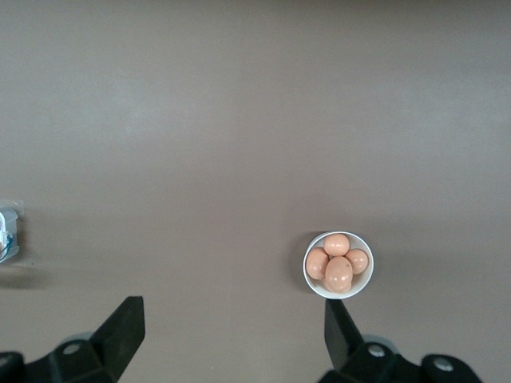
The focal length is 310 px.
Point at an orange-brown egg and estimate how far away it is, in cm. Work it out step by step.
Position in the image: (316, 261)
Edge pixels: (312, 277), (320, 247)
Span in pixels = sqrt((320 - 312)**2 + (277 - 247)**2) = 31 px
True span ~ 5.2 cm
Distance from the camera = focal length * true span / span in pixels = 310 * 5.2 / 31 = 52.0 cm
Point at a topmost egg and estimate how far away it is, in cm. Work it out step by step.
Position in the image: (336, 245)
Edge pixels: (323, 244), (349, 244)
Span in pixels = 349 - 323 = 26 px
True span ~ 4.3 cm
Distance from the camera = focal length * true span / span in pixels = 310 * 4.3 / 26 = 51.3 cm
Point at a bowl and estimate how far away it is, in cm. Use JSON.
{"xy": [361, 279], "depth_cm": 52.8}
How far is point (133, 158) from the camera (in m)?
0.539
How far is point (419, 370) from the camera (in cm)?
10.0
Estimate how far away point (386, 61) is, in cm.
51.9
